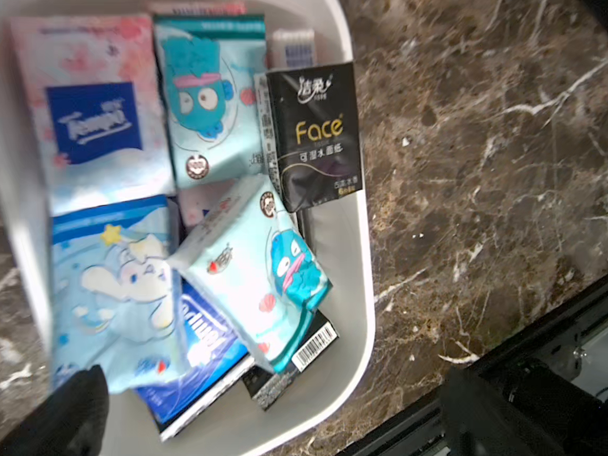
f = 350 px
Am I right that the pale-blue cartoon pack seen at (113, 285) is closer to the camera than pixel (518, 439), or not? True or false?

False.

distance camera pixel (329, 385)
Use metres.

About 0.232 metres.

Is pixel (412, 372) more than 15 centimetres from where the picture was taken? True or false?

True.

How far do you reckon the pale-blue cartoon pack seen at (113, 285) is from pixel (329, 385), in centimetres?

About 14.6 centimetres.

